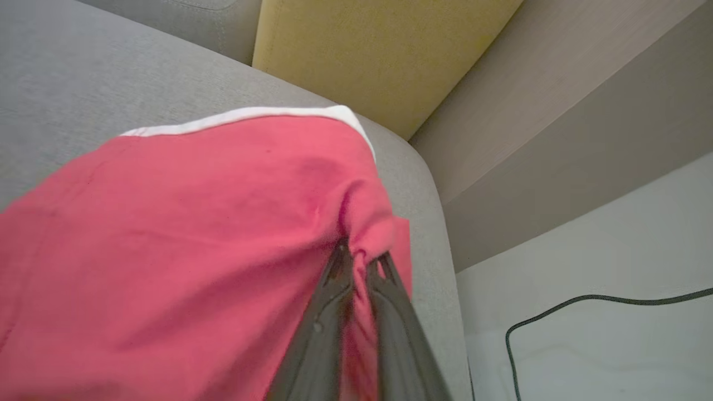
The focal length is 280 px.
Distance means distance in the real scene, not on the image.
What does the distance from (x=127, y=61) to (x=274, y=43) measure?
7.57 inches

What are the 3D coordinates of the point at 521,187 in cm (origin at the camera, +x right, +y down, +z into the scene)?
(23.9, -5.0, 39.5)

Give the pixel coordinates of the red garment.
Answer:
(167, 251)

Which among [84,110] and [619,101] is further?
[619,101]

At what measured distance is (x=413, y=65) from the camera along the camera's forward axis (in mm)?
385

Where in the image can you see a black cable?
(643, 302)

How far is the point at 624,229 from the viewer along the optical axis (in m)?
0.410

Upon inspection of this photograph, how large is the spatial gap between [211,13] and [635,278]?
29.66 inches

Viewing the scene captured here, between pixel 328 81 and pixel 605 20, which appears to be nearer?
pixel 605 20

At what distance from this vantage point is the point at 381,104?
437 mm

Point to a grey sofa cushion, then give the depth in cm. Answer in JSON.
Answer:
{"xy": [84, 73], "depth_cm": 21.6}

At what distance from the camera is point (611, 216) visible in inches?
16.82

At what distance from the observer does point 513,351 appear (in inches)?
21.72

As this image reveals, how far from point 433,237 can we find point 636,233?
0.328 meters

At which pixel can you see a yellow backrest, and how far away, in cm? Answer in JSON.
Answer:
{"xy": [379, 50], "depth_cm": 36.5}

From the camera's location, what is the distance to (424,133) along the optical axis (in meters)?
0.502

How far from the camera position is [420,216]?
354 millimetres

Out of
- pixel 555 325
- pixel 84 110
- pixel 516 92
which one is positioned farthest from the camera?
pixel 555 325

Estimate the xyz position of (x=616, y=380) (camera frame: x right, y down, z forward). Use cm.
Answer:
(40.1, 24.4, 40.1)

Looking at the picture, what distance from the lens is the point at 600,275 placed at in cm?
43.6

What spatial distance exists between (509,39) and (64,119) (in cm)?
49.6
